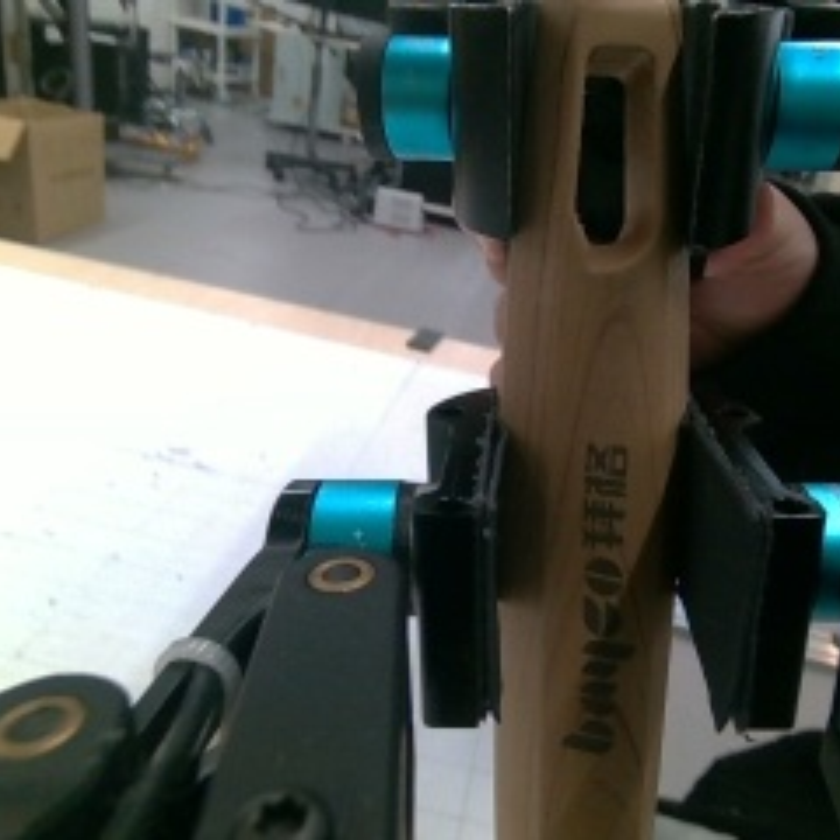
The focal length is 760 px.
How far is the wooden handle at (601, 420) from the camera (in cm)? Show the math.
Real size ≈ 1.9 cm
Edge pixels: (504, 415), (675, 424)
Apparent size = √((675 - 504)² + (424 - 415)²) = 171 px
Depth = focal length · real size / apparent size = 760 · 1.9 / 171 = 8.4 cm
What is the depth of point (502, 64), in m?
0.076
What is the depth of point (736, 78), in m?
0.077
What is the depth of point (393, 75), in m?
0.082
